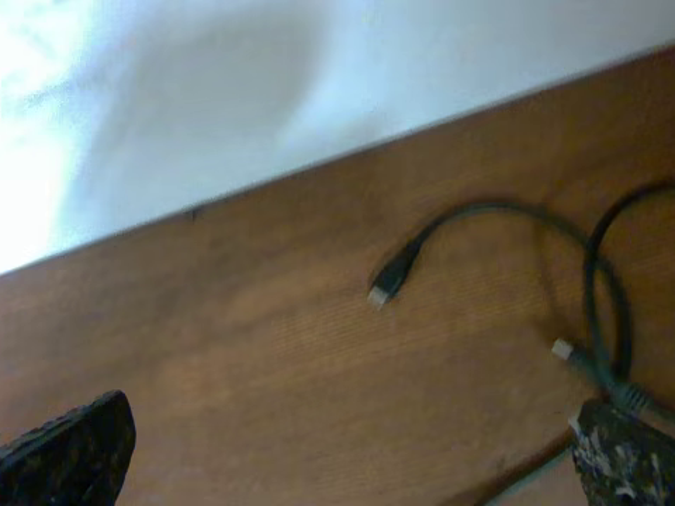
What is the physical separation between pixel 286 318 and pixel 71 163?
16.4 centimetres

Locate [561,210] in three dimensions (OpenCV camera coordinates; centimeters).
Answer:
(14.2, -2.7, 28.1)

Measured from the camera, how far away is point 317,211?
32.7 centimetres

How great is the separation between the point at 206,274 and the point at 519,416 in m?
0.23

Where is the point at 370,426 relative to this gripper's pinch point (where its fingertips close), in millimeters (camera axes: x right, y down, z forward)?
(16, 68, 174)

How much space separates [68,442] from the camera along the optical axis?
2.99 inches

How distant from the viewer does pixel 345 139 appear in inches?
12.67

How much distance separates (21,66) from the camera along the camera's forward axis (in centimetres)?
21.9

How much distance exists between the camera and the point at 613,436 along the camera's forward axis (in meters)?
0.08

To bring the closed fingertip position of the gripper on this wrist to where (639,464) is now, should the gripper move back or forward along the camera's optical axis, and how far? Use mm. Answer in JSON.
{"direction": "back", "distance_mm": 23}

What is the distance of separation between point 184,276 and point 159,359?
0.06 metres

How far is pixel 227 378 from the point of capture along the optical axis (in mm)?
303

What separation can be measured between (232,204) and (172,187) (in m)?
0.04

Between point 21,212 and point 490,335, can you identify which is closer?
point 490,335

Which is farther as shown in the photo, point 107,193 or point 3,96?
point 107,193

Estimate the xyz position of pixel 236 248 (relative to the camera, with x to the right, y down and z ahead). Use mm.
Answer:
(-72, -4, 334)

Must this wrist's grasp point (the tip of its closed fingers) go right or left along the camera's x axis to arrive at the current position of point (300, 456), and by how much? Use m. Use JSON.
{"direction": "left", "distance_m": 0.026}

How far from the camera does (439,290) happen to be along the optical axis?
28.5 centimetres

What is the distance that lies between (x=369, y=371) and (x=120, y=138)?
0.672 feet

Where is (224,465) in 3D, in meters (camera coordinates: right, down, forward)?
(-0.070, 0.132, 0.284)

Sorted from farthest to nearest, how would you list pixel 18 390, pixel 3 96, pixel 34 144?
pixel 18 390 > pixel 34 144 > pixel 3 96

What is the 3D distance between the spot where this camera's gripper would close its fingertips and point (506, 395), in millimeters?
190

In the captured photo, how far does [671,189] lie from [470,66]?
14.3 centimetres

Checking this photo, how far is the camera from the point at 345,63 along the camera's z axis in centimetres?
25.8

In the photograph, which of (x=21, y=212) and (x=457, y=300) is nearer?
(x=457, y=300)

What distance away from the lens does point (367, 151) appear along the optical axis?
333 mm

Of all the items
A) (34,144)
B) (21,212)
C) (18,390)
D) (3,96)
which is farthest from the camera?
(18,390)
